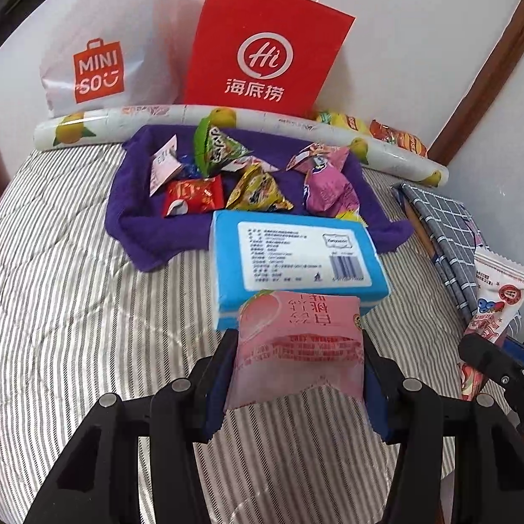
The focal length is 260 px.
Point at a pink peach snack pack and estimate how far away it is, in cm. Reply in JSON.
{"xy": [299, 342], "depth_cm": 8.9}
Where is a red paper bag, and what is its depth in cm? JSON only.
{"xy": [266, 48], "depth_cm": 28.0}
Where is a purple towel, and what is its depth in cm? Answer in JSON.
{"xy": [149, 238], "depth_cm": 20.3}
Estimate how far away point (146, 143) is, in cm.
26.7
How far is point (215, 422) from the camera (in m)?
0.07
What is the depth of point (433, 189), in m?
0.58
